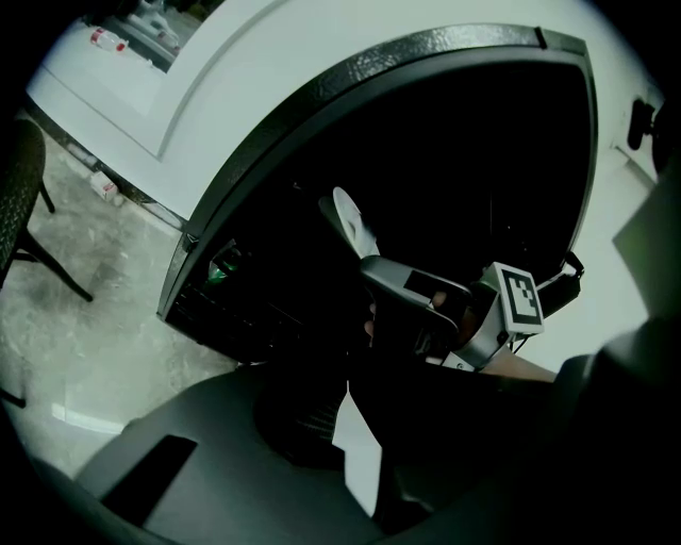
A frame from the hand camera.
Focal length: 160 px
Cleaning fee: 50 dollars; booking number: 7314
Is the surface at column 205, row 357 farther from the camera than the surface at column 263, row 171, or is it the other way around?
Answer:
The surface at column 205, row 357 sits farther back.
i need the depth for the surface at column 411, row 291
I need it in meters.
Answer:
0.119 metres from the camera.
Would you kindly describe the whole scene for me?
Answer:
This is a dim fisheye view of an indoor space, with a large black area bordered by a dark frame in the middle. A grey handheld device with a black-and-white square marker is in front of it. Pale walls or panels and a light, marbled floor are visible around it.
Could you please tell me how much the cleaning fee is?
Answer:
50 dollars
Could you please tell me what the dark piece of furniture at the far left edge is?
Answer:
A chair
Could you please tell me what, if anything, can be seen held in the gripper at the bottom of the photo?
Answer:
No held object can be clearly made out in the gripper, as the area around it is very dark.
